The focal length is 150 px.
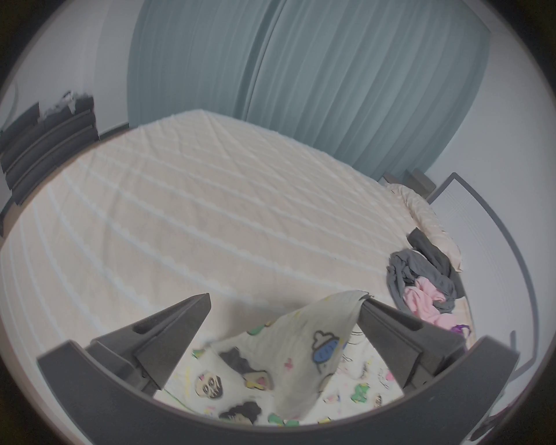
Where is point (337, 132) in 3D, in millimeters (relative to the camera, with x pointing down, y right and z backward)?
(-719, 486, -1046)

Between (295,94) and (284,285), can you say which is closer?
(284,285)

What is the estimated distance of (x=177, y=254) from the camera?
227 mm

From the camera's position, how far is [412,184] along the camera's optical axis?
109.7cm

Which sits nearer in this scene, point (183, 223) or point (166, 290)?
point (166, 290)

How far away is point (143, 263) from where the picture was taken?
193mm

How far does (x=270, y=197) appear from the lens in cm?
40.7

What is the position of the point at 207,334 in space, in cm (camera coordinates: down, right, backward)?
(15.8, -9.8, -16.9)

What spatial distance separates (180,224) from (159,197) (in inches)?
4.05

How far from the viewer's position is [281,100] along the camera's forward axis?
0.962 m

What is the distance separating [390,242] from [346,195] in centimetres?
25.5

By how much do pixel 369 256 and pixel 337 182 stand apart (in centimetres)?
37.5

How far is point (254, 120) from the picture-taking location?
1.093 meters

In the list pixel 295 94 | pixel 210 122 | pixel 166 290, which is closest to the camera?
pixel 166 290

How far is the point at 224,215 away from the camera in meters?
0.317

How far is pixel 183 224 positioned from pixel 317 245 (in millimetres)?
297

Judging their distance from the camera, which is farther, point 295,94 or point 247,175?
point 295,94

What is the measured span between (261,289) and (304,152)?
2.426ft

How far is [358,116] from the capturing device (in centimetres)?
92.3

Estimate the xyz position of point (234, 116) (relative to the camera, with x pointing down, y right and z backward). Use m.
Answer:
(-0.881, -0.355, -1.072)

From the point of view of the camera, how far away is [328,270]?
12.25 inches

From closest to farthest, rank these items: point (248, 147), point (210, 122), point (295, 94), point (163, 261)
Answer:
point (163, 261), point (248, 147), point (210, 122), point (295, 94)

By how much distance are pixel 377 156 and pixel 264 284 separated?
4.631 ft
